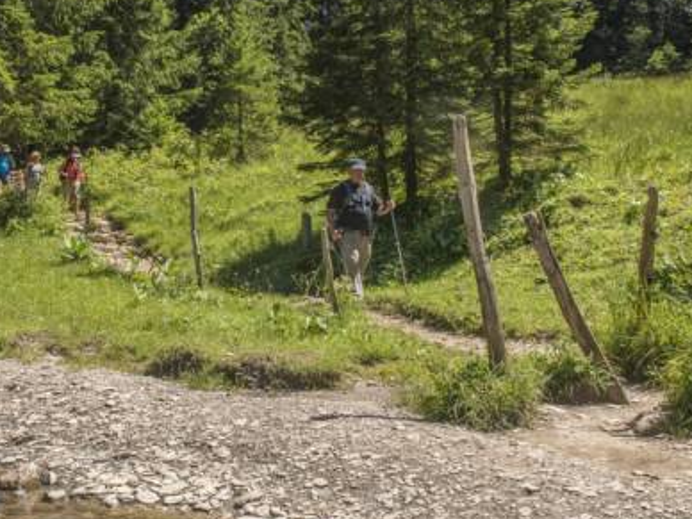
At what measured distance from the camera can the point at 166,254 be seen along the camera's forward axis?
2218 centimetres

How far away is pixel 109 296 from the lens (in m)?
15.4

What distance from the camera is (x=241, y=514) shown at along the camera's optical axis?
22.6 ft

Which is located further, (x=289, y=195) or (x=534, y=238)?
(x=289, y=195)

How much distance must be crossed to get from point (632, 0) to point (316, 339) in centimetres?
6058

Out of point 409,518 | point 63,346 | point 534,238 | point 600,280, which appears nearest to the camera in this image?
point 409,518

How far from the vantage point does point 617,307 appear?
37.4 feet

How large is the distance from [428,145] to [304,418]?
12566mm

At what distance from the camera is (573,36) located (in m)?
20.4

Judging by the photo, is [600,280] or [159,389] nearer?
[159,389]

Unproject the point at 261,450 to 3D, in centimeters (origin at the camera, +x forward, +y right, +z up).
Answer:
(829, -81, -178)

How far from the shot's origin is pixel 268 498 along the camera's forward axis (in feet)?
23.6

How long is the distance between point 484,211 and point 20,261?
10.3 m

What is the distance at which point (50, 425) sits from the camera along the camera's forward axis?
29.7 feet

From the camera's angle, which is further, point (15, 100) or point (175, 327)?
point (15, 100)

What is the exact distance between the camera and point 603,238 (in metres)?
17.4

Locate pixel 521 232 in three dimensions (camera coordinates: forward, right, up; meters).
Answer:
(18.52, 3.51, 0.57)

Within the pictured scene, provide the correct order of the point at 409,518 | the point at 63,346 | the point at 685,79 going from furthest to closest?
the point at 685,79 → the point at 63,346 → the point at 409,518

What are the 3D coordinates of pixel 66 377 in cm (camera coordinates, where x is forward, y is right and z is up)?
(1110, -362, -154)

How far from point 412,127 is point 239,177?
1062cm

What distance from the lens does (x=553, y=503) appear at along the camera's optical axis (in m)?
6.87

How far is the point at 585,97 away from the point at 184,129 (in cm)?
1774

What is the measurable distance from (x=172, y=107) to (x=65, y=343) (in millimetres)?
28697
